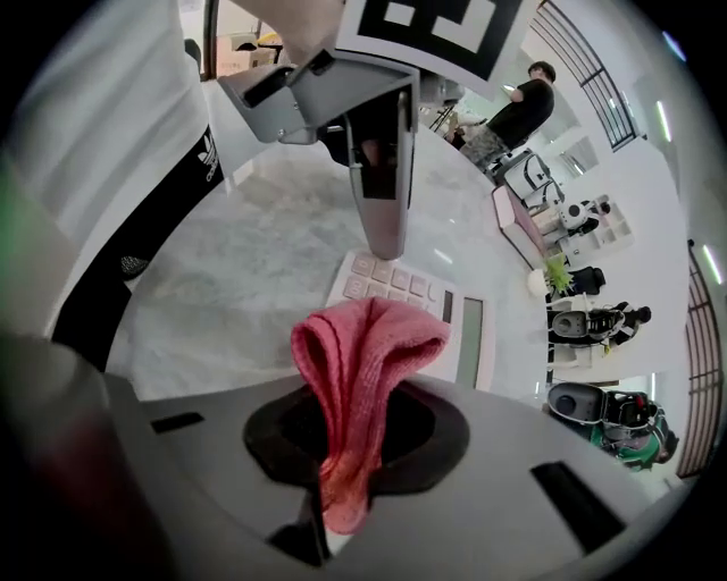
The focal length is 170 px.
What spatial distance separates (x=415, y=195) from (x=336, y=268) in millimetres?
161

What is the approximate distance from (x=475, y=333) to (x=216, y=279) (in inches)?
8.57

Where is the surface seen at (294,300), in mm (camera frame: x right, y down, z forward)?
(-52, 13, 125)

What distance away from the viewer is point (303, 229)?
5.63 inches

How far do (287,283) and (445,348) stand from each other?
139 mm

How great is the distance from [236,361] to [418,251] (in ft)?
0.65

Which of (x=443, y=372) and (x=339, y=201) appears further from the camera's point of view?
(x=339, y=201)

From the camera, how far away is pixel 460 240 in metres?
0.23

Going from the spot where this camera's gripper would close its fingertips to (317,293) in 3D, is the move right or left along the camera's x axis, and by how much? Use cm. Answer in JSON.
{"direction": "left", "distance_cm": 2.9}

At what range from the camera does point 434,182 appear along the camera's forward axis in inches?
9.91

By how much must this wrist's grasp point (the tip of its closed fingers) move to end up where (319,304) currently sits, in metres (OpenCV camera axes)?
(-0.027, -0.036, 0.024)

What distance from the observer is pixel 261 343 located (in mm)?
108

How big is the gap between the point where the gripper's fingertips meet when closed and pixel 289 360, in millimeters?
46

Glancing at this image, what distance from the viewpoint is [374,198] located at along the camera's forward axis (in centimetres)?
9.1

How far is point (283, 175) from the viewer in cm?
15.1

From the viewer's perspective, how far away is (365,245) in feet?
0.53

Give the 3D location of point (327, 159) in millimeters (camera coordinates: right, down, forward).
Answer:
(-43, -150, 178)

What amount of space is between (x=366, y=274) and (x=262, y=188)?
12.9 centimetres

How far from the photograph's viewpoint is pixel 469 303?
0.480 ft

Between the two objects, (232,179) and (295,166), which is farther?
(295,166)

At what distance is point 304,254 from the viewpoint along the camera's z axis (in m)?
0.14

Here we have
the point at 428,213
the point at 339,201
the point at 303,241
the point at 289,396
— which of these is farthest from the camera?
the point at 428,213

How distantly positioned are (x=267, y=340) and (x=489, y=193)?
21.22 inches

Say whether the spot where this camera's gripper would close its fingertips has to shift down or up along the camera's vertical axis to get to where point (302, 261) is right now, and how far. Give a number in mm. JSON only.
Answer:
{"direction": "up", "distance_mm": 71}

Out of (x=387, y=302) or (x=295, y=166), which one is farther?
(x=295, y=166)

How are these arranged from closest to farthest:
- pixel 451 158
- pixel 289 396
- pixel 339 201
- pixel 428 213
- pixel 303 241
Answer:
pixel 289 396
pixel 303 241
pixel 339 201
pixel 428 213
pixel 451 158

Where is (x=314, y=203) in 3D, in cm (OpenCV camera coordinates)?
(-4.7, -7.8, 15.4)
